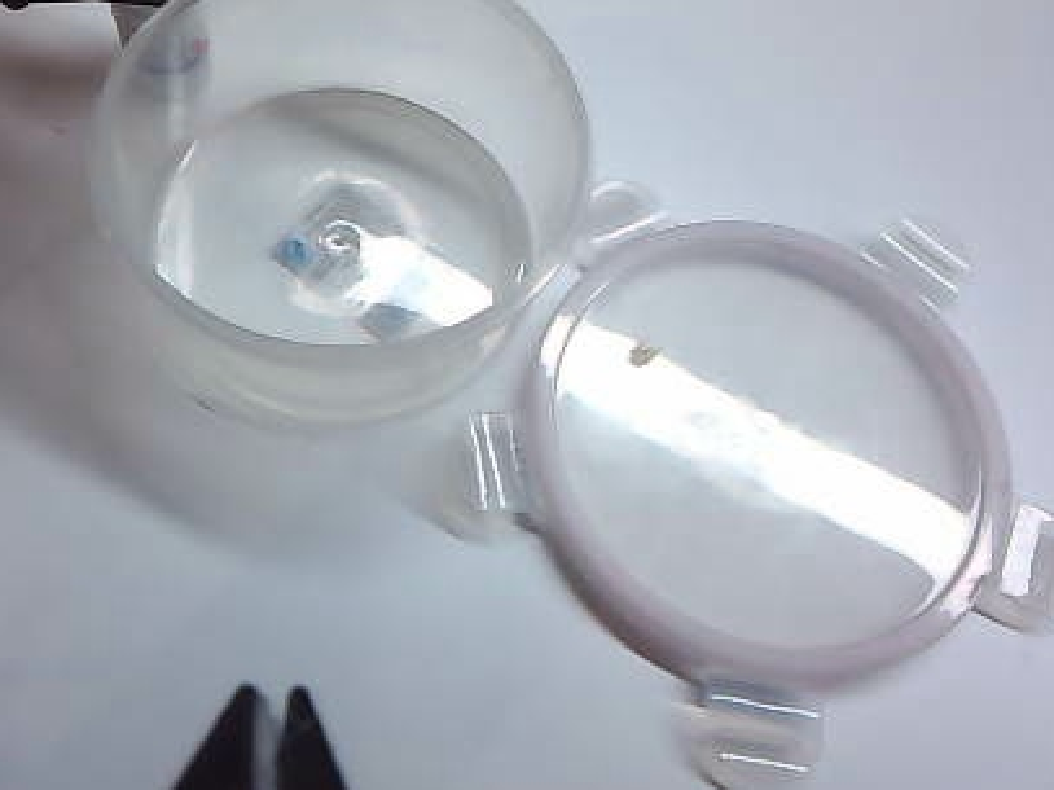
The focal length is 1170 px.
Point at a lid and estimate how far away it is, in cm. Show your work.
Position in the image: (765, 444)
Edges: (527, 454), (1003, 454)
Apparent size = 1003 − 527 = 476 px
True size ≈ 15.8 cm
Depth = focal length × true size / apparent size = 1170 × 15.8 / 476 = 38.8 cm
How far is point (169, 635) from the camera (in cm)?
36.4
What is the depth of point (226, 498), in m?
0.385
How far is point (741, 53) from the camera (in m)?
0.479
